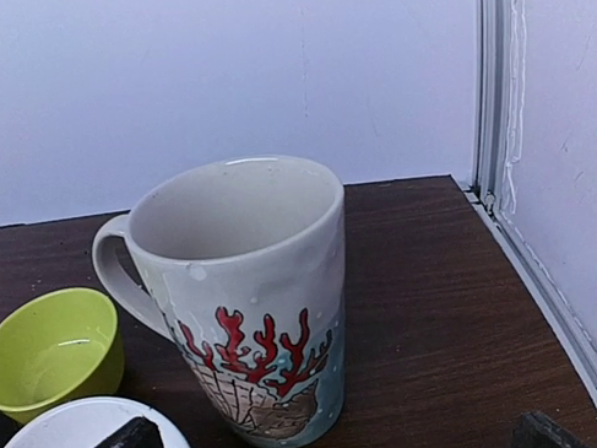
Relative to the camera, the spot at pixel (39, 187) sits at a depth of 50.1 cm.
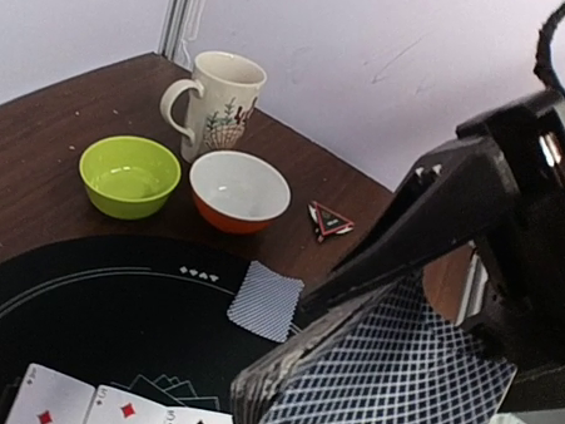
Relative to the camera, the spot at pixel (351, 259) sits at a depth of 14.4 cm.
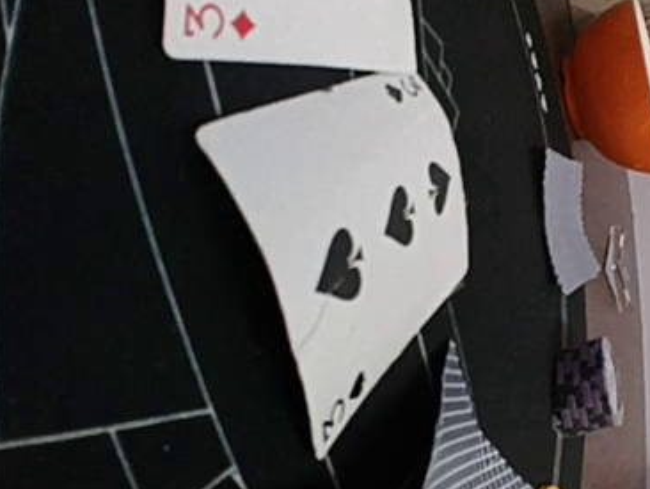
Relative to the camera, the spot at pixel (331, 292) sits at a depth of 10.1 cm.
